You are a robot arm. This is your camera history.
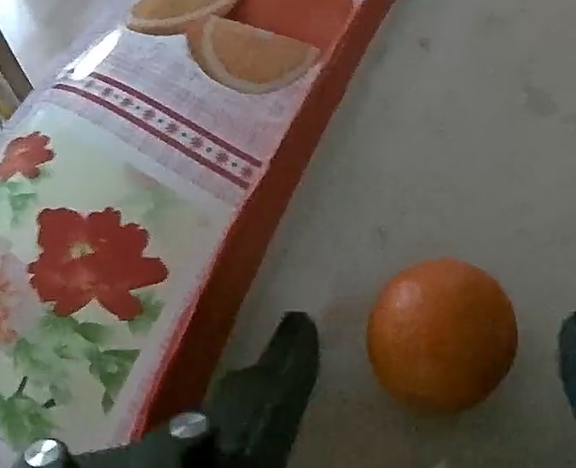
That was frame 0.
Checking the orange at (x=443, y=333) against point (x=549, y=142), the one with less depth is the orange at (x=443, y=333).
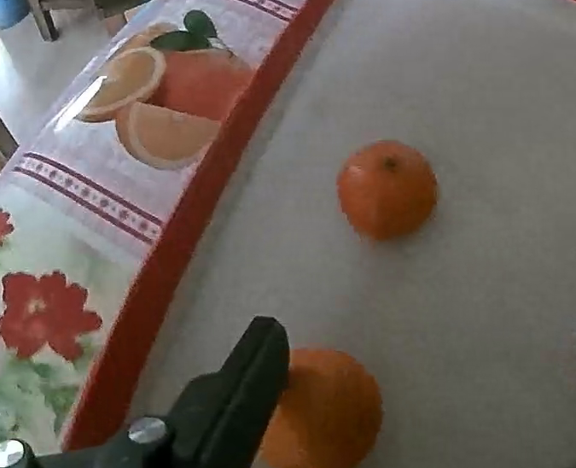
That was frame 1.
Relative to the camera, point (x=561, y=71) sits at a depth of 0.211 m.
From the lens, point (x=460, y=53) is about 0.218 m away.
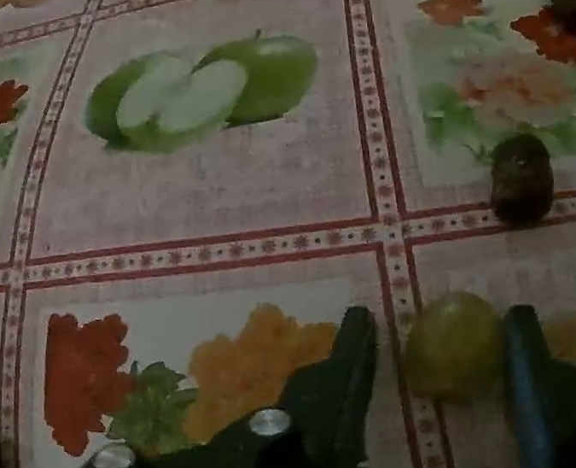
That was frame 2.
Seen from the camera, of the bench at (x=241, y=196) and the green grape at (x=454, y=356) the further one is the bench.
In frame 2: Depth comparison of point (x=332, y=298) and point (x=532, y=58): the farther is point (x=532, y=58).
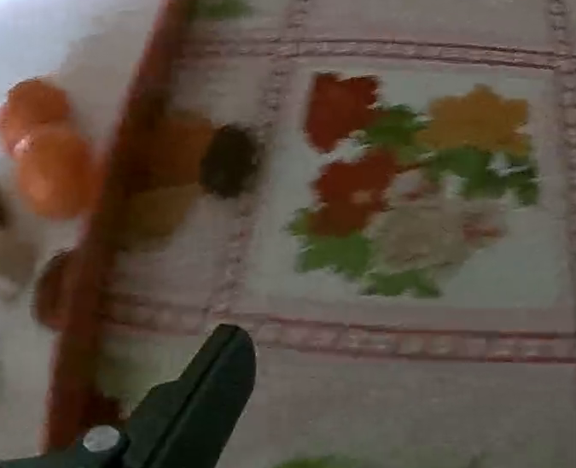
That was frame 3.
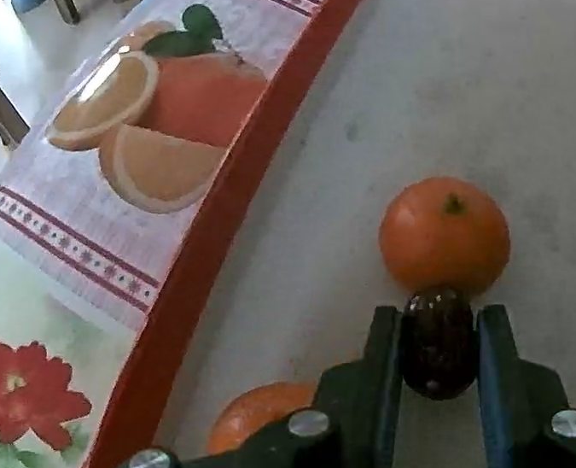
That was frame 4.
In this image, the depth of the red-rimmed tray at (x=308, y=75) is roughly 0.158 m.
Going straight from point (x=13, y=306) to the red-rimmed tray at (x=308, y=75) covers 0.119 m.
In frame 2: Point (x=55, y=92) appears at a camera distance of 0.192 m.
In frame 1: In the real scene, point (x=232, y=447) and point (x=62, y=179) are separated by 0.142 m, point to point.
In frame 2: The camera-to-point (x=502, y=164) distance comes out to 0.131 m.
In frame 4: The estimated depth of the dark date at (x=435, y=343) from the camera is 0.104 m.
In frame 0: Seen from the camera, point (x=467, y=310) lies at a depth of 0.102 m.
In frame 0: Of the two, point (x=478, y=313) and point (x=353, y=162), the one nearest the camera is point (x=478, y=313).
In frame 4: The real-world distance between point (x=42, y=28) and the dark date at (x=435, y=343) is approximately 1.584 m.
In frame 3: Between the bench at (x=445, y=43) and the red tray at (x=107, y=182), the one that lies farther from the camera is the bench.
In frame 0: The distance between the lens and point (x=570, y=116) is 0.159 m.
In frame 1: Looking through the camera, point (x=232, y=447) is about 0.087 m away.
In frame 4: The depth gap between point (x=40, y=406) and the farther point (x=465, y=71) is 0.033 m.
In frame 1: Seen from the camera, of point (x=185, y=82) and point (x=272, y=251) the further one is point (x=185, y=82).
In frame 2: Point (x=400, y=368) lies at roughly 0.124 m from the camera.
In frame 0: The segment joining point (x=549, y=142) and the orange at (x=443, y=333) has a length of 0.092 m.
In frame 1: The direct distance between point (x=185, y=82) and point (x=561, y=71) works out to 0.171 m.
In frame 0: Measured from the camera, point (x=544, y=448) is 0.118 m away.
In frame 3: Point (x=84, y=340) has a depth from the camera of 0.164 m.
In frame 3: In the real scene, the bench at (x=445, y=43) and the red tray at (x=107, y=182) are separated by 0.147 m, point to point.
